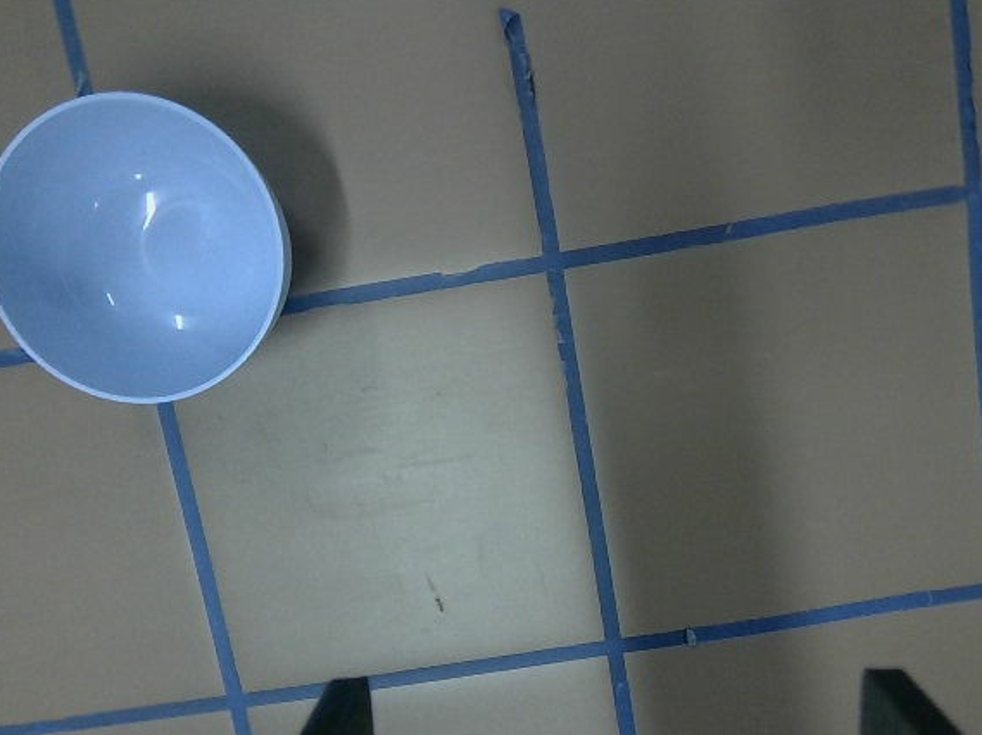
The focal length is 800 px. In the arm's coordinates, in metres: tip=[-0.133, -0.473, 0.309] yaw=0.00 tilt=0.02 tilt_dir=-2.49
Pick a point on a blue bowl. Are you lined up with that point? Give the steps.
Blue bowl: at (142, 245)
Where the gripper would land: (581, 434)
Offset right in the image: about -0.244 m
Offset up in the image: about 0.116 m
Image right, in the arm's axes = (cos(yaw), sin(yaw)) = (cos(0.00), sin(0.00)) = (1.000, 0.000)
Image up, in the arm's axes = (-sin(yaw), cos(yaw)) = (0.000, 1.000)
Move = offset right * image right + offset up * image up = -0.244 * (1.000, 0.000) + 0.116 * (0.000, 1.000) = (-0.244, 0.116) m
Target = tip + move = (-0.133, -0.473) + (-0.244, 0.116) = (-0.377, -0.357) m
Length of the move = sqrt((-0.244)^2 + 0.116^2) = 0.270 m
Lined up (within 0.02 m)? 0.270 >= 0.02, so no
